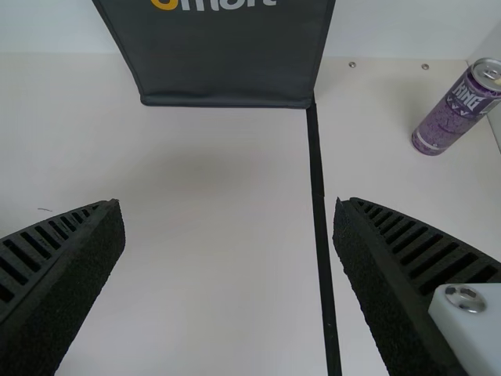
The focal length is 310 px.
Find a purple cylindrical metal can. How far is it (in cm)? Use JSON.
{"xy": [473, 95], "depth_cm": 37.8}
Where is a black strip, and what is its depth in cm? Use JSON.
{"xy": [333, 356], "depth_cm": 37.9}
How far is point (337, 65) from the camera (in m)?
0.58
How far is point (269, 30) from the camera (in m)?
0.40
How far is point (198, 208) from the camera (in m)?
0.46
